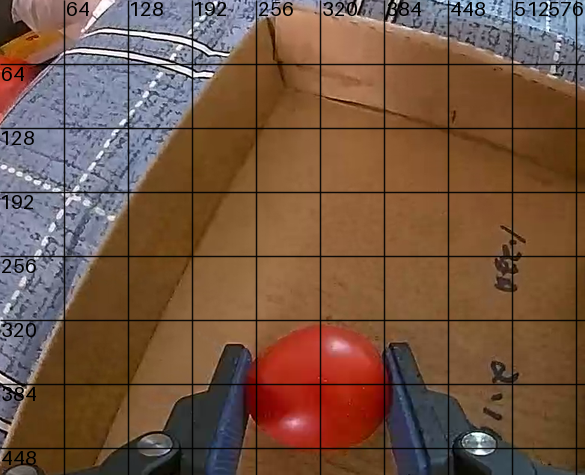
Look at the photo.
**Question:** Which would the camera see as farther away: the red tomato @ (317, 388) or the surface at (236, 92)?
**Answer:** the surface at (236, 92)

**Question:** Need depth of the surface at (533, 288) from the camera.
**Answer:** 13 cm

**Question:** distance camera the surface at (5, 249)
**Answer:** 15 cm

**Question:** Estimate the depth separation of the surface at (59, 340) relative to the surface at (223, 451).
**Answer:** 2 cm

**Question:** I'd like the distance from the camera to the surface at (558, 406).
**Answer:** 12 cm

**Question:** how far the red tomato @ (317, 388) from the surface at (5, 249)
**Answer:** 13 cm

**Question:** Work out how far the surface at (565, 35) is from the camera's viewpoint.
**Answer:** 18 cm

